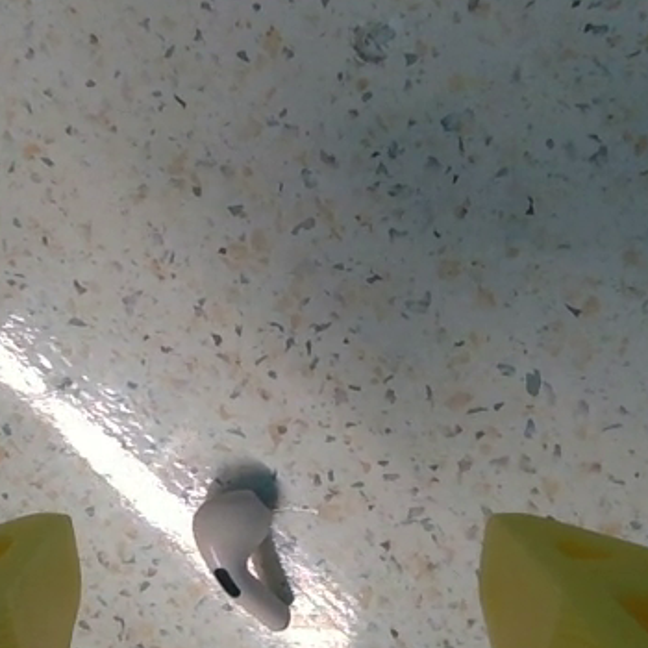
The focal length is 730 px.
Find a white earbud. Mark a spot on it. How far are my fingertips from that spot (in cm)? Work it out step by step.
Where the fingertips would meet: at (278, 548), depth ~ 9.3 cm
White earbud: at (230, 526), depth ~ 14.5 cm
Forward = object depth - fingertip depth = 14.5 - 9.3 = 5.2 cm
Right of the fingertips ~ -0.9 cm
Down from the fingertips ~ 1.5 cm
Straight-line distance = sqrt(forward**2 + right**2 + down**2) = sqrt(5.2**2 + (-0.9)**2 + 1.5**2) = 5.5 cm
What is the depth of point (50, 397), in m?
0.157
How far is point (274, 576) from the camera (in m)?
0.156
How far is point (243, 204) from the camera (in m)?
0.144
